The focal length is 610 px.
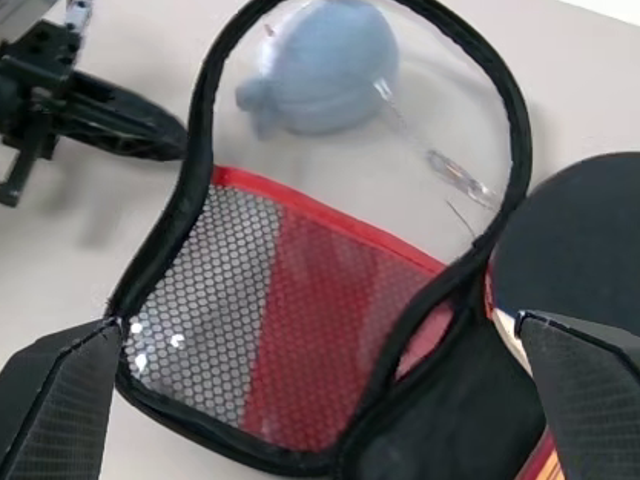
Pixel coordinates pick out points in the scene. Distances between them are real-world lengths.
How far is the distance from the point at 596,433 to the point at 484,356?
0.19m

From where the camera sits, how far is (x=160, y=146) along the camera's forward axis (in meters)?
0.34

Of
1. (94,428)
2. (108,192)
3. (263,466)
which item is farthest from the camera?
(108,192)

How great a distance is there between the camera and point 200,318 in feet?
0.86

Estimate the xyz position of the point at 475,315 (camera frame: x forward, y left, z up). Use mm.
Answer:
(283, -70, -35)

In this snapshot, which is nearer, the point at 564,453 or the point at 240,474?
the point at 564,453

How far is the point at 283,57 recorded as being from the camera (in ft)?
1.10

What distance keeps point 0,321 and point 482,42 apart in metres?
0.31

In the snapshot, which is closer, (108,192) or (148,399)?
(148,399)

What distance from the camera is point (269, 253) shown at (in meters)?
0.28

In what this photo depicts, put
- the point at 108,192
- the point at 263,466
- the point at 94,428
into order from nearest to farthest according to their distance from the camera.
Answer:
the point at 94,428 < the point at 263,466 < the point at 108,192

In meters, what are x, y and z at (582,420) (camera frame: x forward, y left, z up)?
(0.089, -0.038, -0.026)

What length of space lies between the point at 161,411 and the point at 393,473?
0.10m

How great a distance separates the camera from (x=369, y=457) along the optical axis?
240 mm

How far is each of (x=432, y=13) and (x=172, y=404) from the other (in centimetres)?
27.0

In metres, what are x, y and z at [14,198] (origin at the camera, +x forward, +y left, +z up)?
(0.301, 0.160, 0.022)

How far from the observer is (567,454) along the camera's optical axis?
0.09 meters

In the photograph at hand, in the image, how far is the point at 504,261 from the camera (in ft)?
0.95

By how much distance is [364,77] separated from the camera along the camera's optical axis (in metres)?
0.35

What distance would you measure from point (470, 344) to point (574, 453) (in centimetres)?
18.7

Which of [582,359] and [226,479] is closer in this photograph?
[582,359]

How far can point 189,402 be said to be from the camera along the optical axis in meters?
0.24

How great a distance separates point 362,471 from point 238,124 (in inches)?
9.52
